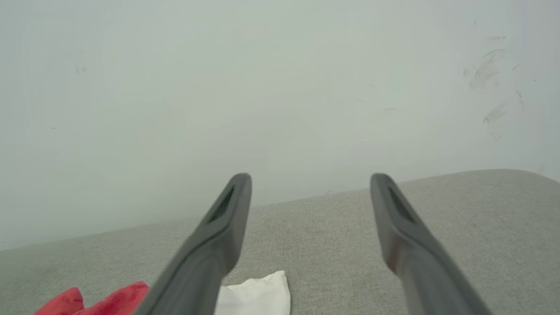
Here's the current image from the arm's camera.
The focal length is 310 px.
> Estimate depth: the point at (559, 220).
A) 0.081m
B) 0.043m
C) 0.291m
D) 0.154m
C
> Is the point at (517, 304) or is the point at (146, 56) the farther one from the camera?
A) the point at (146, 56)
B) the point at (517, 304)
A
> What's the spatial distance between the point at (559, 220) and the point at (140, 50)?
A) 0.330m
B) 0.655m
B
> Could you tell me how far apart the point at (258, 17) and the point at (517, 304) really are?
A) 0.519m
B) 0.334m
A
